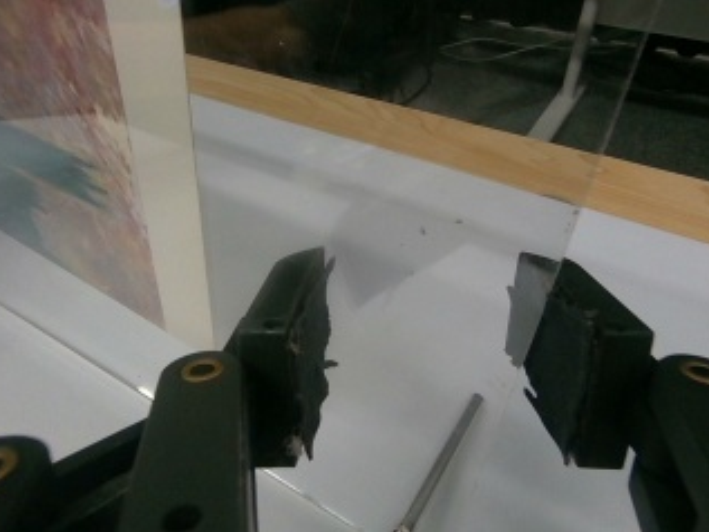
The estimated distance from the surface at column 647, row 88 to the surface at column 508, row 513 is 182.0 cm.
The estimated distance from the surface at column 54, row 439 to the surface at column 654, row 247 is 29.7 cm.
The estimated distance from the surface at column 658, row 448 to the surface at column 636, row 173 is 31.4 cm.
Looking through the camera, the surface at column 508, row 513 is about 17.0 cm away.
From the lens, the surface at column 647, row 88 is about 158.0 cm away.
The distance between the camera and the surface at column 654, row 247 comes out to 25.2 cm.
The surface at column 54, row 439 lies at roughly 20.0 cm from the camera.
